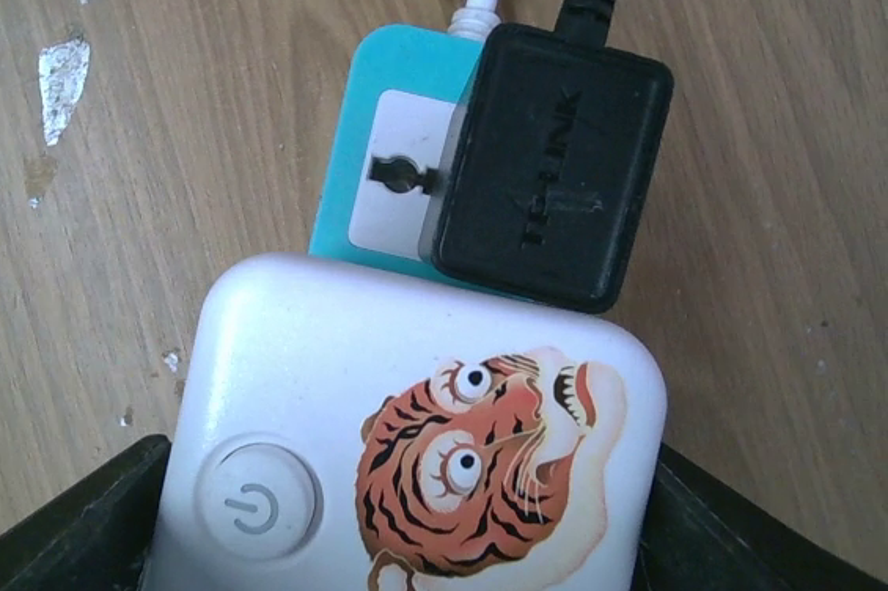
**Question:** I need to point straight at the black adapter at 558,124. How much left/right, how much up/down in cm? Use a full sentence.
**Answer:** To point right at the black adapter at 558,124, I need to shift 2.2 centimeters to the right and 5.1 centimeters up.

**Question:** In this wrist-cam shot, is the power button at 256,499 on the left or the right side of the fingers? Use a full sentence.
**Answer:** Relative to the end effector, the power button at 256,499 falls on the left.

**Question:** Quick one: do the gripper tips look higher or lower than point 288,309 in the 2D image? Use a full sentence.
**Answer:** The gripper tips are lower in the 2D image.

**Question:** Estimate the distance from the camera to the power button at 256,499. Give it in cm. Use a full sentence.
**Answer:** Judging by eye, the power button at 256,499 is 7.3 centimeters from the camera.

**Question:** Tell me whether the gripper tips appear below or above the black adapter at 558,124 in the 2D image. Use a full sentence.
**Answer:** The gripper tips appear below the black adapter at 558,124 in the 2D image.

